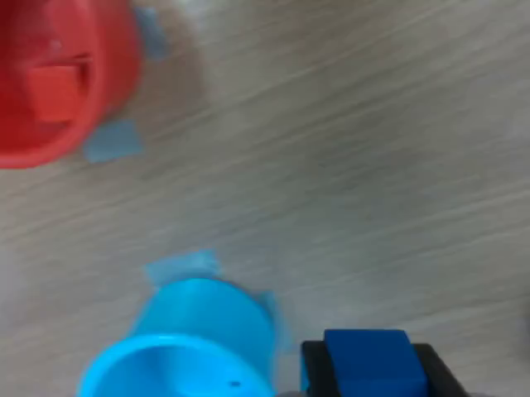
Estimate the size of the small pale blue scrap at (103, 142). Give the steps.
Actual size ~ 3.2 cm
Endpoints: (83, 147), (138, 134)
Size in pixels = sqrt((138 - 83)**2 + (147 - 134)**2) = 57 px
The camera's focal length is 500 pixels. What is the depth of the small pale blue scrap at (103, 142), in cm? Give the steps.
Depth = focal length * actual size / size in pixels = 500 * 3.2 / 57 = 28.1 cm
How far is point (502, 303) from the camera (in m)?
0.290
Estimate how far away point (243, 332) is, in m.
0.257
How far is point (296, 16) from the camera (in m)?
0.250
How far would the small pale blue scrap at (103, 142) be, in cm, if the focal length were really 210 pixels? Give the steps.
Depth = focal length * actual size / size in pixels = 210 * 3.2 / 57 = 11.8 cm
